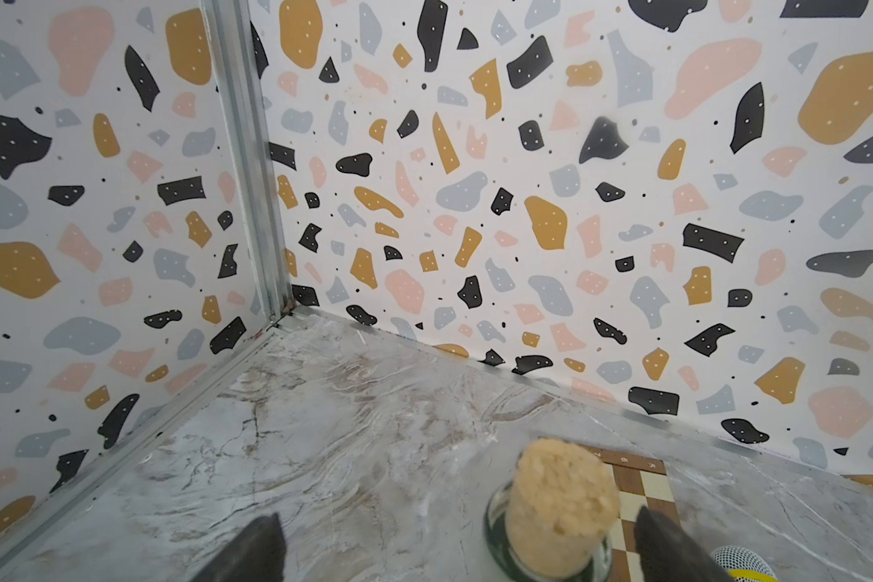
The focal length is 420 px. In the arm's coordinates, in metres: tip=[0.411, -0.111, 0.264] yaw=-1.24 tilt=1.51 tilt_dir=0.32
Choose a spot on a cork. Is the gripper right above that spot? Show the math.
Cork: at (560, 491)
Going straight down, the gripper lands: below the image
Offset right in the image ≈ 0.017 m
Offset up in the image ≈ -0.002 m
Image right, in the arm's axes = (cos(yaw), sin(yaw)) = (cos(-1.24), sin(-1.24)) = (0.325, -0.946)
Image up, in the arm's axes = (-sin(yaw), cos(yaw)) = (0.946, 0.325)
Move = offset right · image right + offset up · image up = 0.017 · (0.325, -0.946) + (-0.002) · (0.946, 0.325) = (0.004, -0.017) m
Goal = tip + move = (0.411, -0.111) + (0.004, -0.017) = (0.415, -0.128) m
Length of the move = √(0.004² + (-0.017)²) = 0.017 m
Lined up (within 0.02 m)? 0.017 < 0.02, so yes
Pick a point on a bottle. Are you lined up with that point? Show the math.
Bottle: at (544, 581)
Going straight down, the gripper lands: below the image
Offset right in the image ≈ 0.017 m
Offset up in the image ≈ -0.009 m (measured parallel to the ground, though from here the point appears above the landing spot)
Image right, in the arm's axes = (cos(yaw), sin(yaw)) = (cos(-1.24), sin(-1.24)) = (0.325, -0.946)
Image up, in the arm's axes = (-sin(yaw), cos(yaw)) = (0.946, 0.325)
Move = offset right · image right + offset up · image up = 0.017 · (0.325, -0.946) + (-0.009) · (0.946, 0.325) = (-0.003, -0.019) m
Goal = tip + move = (0.411, -0.111) + (-0.003, -0.019) = (0.408, -0.130) m
Length of the move = √((-0.003)² + (-0.019)²) = 0.019 m
Lined up (within 0.02 m)? 0.019 < 0.02, so yes
